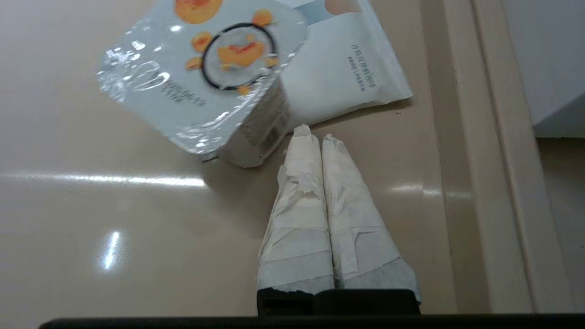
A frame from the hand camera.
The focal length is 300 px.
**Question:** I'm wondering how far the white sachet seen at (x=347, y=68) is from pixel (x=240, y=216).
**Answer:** roughly 105 mm

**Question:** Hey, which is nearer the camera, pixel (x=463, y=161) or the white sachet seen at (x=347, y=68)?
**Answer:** pixel (x=463, y=161)

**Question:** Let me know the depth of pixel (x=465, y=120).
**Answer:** roughly 141 mm

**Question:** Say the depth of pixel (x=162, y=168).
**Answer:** roughly 165 mm

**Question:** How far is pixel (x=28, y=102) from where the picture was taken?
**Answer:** roughly 186 mm

